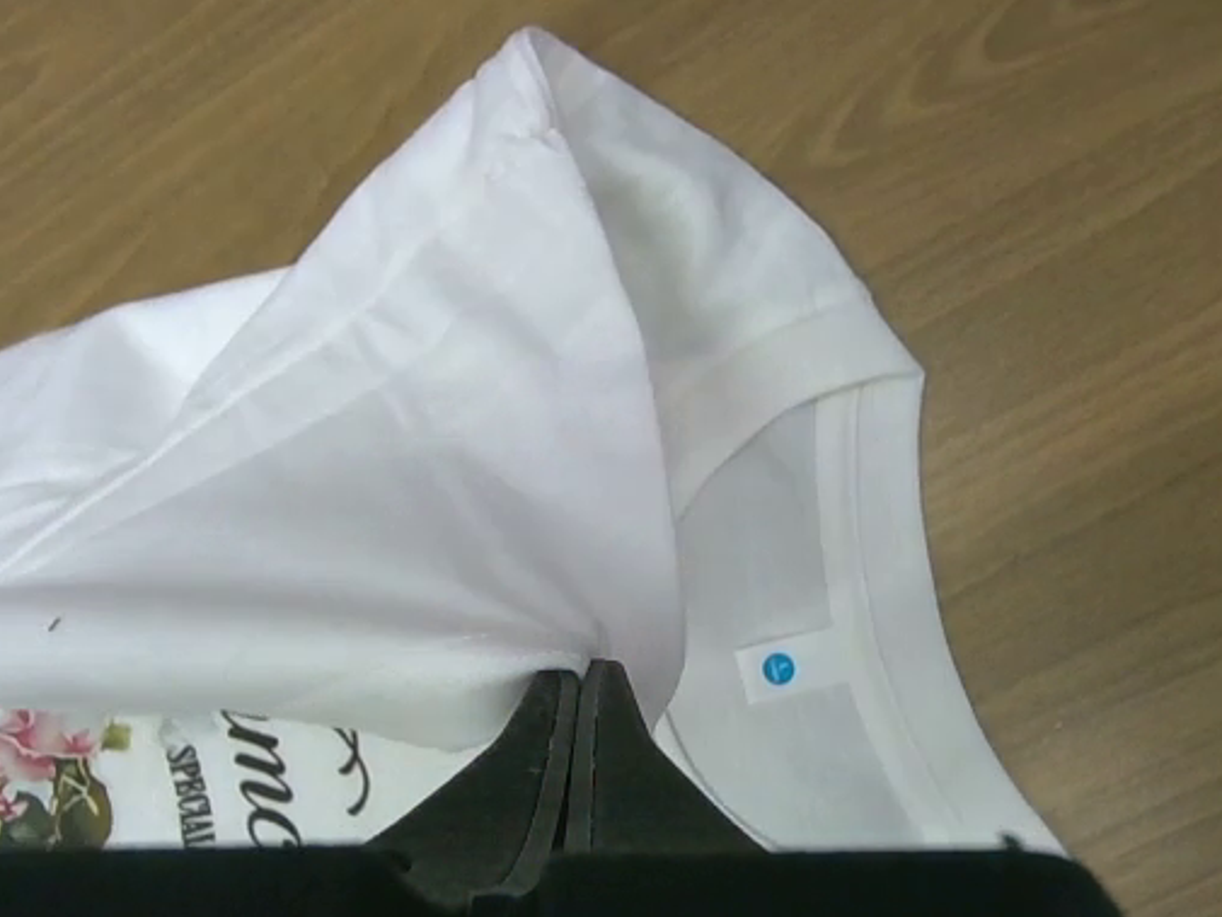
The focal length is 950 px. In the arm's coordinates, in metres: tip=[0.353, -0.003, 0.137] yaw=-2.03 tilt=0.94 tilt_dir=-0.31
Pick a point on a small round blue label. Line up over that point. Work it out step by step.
Small round blue label: at (775, 668)
Going straight down, the gripper lands at: (657, 660)
Gap right in the picture ~ 0.024 m
Gap up in the picture ~ -0.005 m
Picture right, in the arm's axes = (cos(yaw), sin(yaw)) = (cos(-2.03), sin(-2.03)) = (-0.443, -0.896)
Picture up, in the arm's axes = (-sin(yaw), cos(yaw)) = (0.896, -0.443)
Move = gap right * picture right + gap up * picture up = 0.024 * (-0.443, -0.896) + (-0.005) * (0.896, -0.443) = (-0.015, -0.019) m
New position = tip + move = (0.353, -0.003) + (-0.015, -0.019) = (0.338, -0.022) m
Distance to move = sqrt((-0.015)**2 + (-0.019)**2) = 0.024 m
Lined up to begin with (within 0.02 m)? 0.024 >= 0.02, so no
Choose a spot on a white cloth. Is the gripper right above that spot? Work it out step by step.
White cloth: at (572, 383)
Going straight down, the gripper lands at: (657, 660)
Gap right in the picture ~ -0.018 m
Gap up in the picture ~ 0.064 m
Picture right, in the arm's axes = (cos(yaw), sin(yaw)) = (cos(-2.03), sin(-2.03)) = (-0.443, -0.896)
Picture up, in the arm's axes = (-sin(yaw), cos(yaw)) = (0.896, -0.443)
Move = gap right * picture right + gap up * picture up = -0.018 * (-0.443, -0.896) + 0.064 * (0.896, -0.443) = (0.065, -0.012) m
New position = tip + move = (0.353, -0.003) + (0.065, -0.012) = (0.418, -0.015) m
Distance to move = sqrt(0.065**2 + (-0.012)**2) = 0.066 m
Lined up (within 0.02 m)? 0.066 >= 0.02, so no
